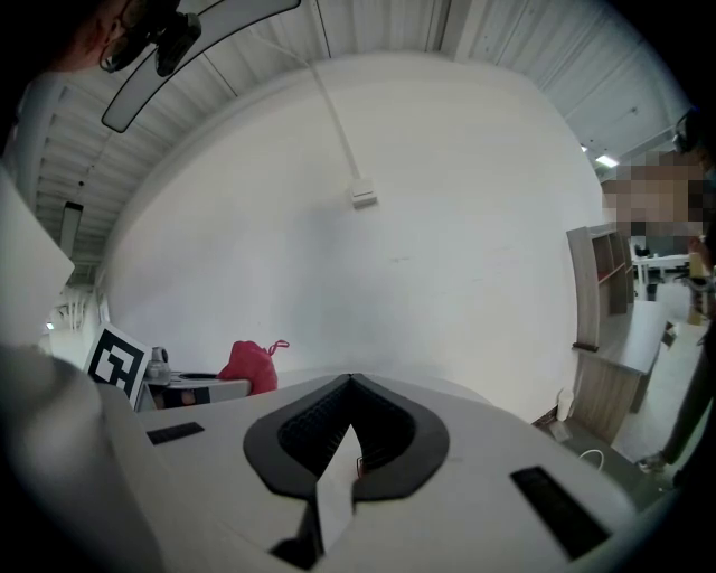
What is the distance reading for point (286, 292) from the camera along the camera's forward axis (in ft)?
1.937

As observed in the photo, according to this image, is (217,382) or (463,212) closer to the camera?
(217,382)

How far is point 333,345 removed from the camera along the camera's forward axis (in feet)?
1.898

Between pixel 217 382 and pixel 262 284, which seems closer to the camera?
pixel 217 382

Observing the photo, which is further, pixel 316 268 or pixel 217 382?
pixel 316 268

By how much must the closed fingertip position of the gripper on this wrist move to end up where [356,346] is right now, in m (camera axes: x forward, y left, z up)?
(0.464, -0.009, -0.147)

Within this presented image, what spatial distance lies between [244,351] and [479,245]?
2.368 feet

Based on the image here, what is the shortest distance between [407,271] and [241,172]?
85.8 centimetres

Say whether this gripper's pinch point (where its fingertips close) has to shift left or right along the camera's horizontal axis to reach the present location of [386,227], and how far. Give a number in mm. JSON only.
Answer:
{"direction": "right", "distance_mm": 112}

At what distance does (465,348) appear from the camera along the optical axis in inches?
20.90

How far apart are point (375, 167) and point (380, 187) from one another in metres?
0.092

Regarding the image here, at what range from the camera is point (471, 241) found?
1.716 feet

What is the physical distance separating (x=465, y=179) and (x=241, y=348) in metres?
0.835

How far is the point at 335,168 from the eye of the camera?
1.844 feet

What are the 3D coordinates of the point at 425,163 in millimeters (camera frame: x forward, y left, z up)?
(530, -267, 479)

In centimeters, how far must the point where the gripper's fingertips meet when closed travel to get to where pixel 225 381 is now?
17.4

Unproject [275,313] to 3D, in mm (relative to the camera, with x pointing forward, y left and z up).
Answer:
(596, 300, -93)

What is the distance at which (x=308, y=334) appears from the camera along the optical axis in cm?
58.7

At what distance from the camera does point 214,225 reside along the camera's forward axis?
619 mm

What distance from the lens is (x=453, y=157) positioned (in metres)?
0.518

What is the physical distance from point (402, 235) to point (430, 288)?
7.95 inches

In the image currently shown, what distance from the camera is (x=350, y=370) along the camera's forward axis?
574 millimetres

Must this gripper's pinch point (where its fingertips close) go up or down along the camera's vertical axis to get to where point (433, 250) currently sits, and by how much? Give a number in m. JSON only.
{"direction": "up", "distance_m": 0.187}

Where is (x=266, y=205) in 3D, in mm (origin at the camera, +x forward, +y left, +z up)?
(592, 357, 337)

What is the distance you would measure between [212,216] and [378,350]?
0.947m
